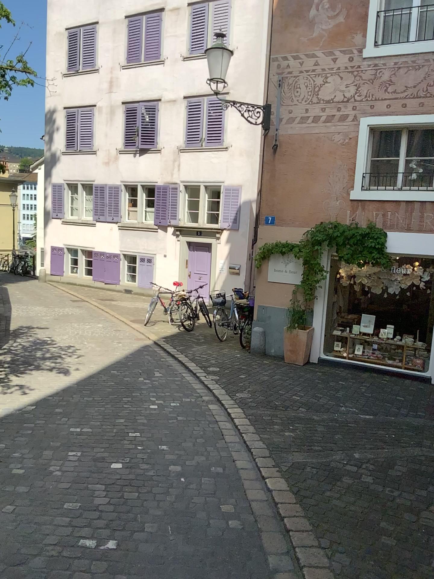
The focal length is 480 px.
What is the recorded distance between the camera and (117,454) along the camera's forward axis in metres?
3.86

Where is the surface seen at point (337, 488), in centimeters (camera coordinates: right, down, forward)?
(86, 145, 347)

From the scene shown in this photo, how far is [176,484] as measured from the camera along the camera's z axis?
3418 millimetres

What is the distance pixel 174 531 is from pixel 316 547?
812 mm

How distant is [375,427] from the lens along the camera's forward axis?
4840 mm

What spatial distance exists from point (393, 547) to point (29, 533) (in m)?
2.05

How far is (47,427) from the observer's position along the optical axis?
436cm

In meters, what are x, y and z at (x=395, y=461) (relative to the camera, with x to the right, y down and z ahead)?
(1.47, 1.44, 3.98)

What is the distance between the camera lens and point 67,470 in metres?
3.48

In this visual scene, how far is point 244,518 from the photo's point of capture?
9.88 feet

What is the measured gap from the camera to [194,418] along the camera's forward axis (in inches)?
196

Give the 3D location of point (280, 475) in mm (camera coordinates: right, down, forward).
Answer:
(476, 1429, 3668)

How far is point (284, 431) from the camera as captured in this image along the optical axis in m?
4.67

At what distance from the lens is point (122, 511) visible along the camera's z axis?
2.95 m
